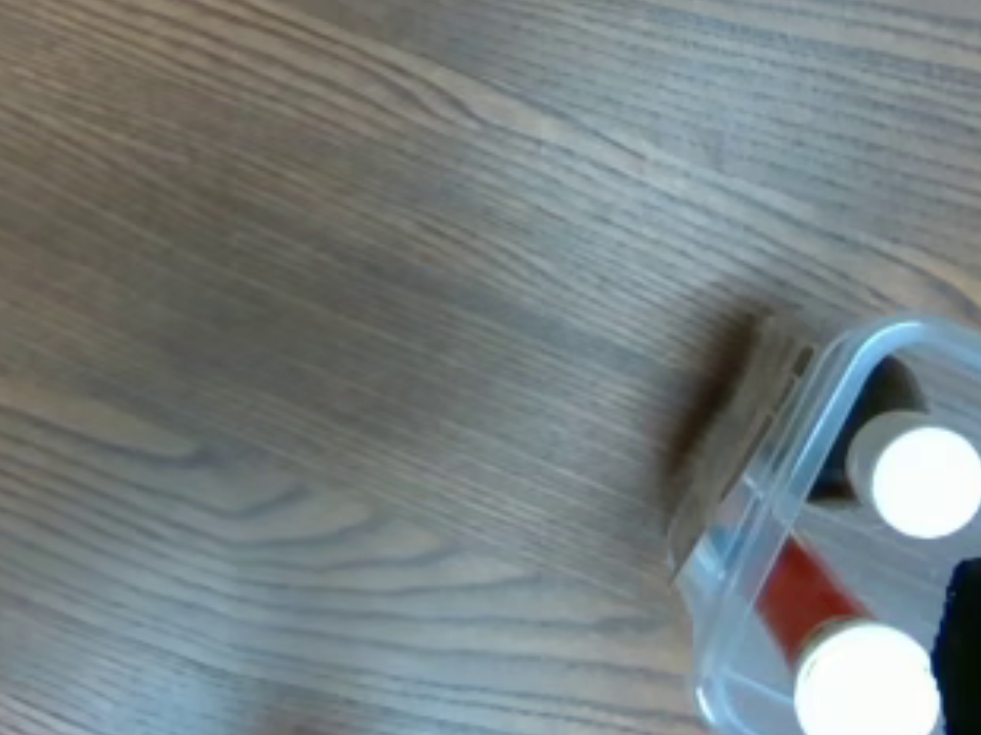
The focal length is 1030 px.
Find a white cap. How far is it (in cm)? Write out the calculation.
Position in the image: (916, 464)
Edges: (890, 524), (940, 424)
Size in the image = sqrt((940 - 890)^2 + (524 - 424)^2) = 112 px
Actual size ≈ 2.9 cm
Depth = focal length * actual size / size in the image = 1030 * 2.9 / 112 = 26.7 cm
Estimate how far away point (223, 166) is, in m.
0.372
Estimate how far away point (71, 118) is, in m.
0.370
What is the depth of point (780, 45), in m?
0.370
